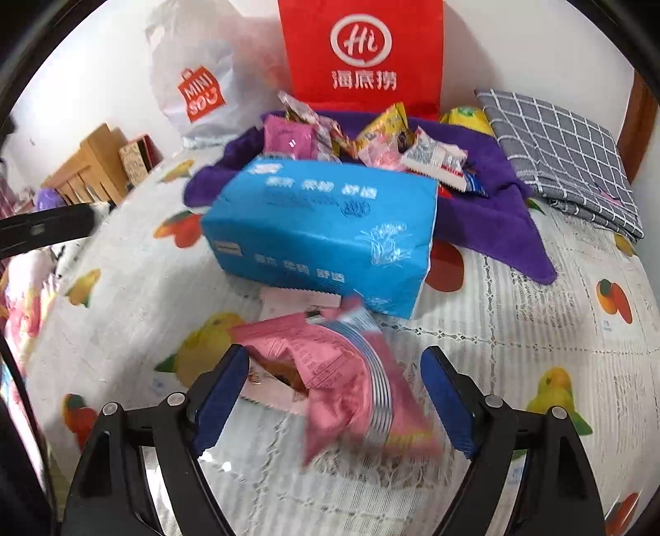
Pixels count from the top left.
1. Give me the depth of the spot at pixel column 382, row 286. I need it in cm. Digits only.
14.4
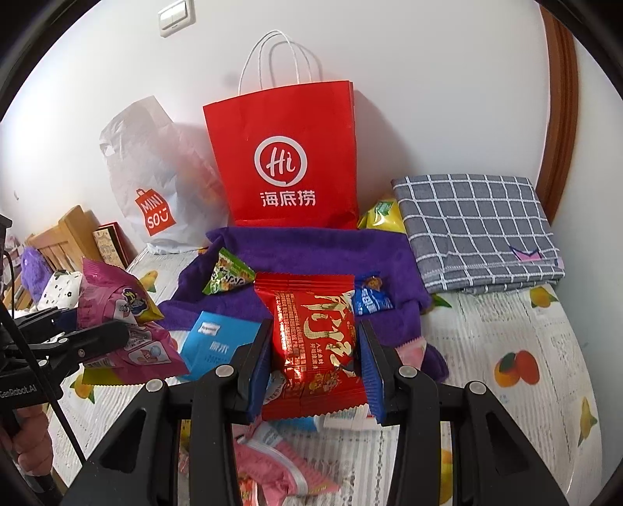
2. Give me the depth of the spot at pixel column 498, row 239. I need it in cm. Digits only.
33.2
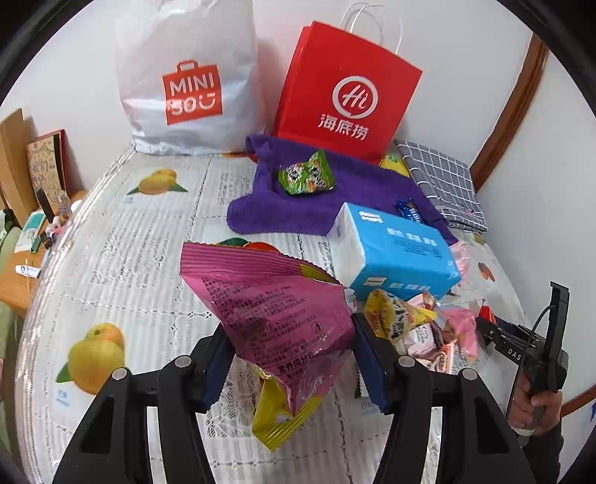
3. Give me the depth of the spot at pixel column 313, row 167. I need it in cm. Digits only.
29.4
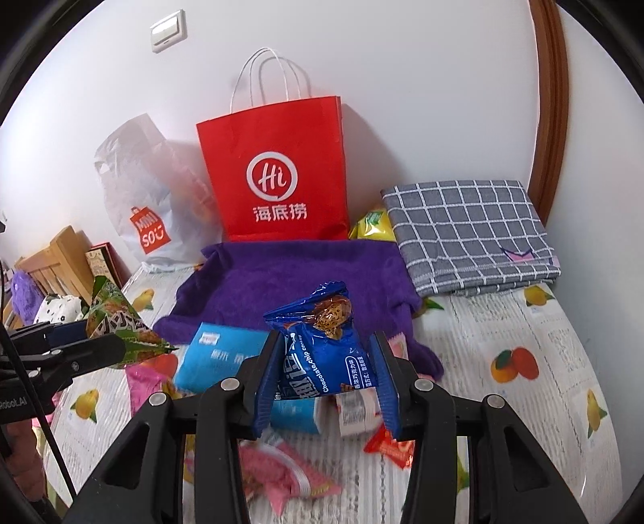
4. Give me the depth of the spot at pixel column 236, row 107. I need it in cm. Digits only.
37.4
